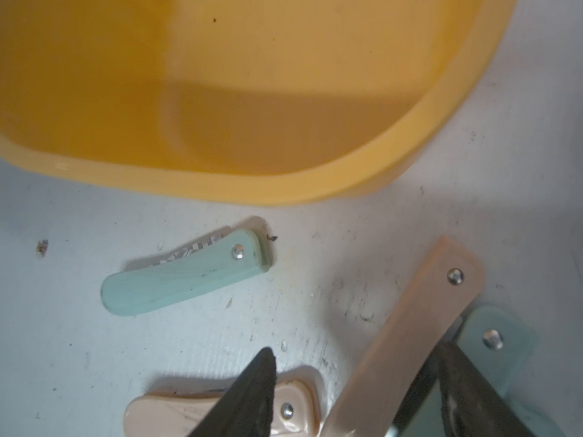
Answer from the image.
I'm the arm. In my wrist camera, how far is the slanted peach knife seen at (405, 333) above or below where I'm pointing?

Up by 4 mm.

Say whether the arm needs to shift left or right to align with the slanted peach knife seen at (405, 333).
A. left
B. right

B. right

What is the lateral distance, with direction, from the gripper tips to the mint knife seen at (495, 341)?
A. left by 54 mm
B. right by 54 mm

B. right by 54 mm

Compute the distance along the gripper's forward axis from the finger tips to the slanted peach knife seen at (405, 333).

7 mm.

